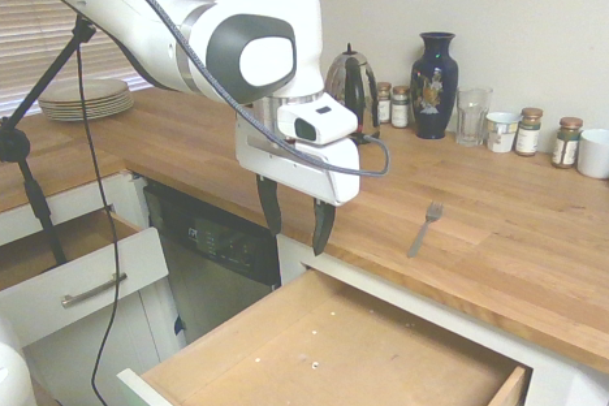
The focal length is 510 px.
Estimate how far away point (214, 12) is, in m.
0.487
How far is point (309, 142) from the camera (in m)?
0.596
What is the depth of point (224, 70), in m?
0.485
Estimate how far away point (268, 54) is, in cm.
50.4
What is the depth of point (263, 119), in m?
0.603
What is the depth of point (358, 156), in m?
0.614
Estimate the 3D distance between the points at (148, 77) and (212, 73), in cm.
11.9
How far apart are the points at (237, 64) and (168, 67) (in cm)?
8.8
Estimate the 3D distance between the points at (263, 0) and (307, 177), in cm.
20.5
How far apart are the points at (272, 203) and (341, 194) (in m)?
0.152
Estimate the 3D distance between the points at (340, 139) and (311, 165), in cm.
4.9
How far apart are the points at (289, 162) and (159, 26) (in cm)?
20.8
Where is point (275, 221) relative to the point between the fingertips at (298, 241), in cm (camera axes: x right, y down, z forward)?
-3.5, -2.9, 0.5
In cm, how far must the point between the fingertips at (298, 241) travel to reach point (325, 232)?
6.4
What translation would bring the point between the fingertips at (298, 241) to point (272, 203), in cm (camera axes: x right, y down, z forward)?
-3.6, -5.3, -1.2
